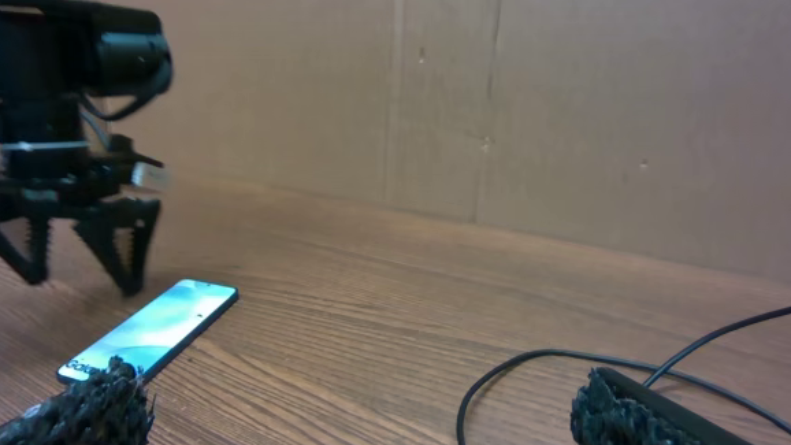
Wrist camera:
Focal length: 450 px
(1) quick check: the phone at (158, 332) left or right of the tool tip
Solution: Left, as far as I can tell.
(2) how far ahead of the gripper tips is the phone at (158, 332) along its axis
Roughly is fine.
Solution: Around 26 cm forward.
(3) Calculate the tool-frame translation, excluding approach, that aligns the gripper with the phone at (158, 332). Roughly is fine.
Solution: Move the gripper 20 cm left and 19 cm down.
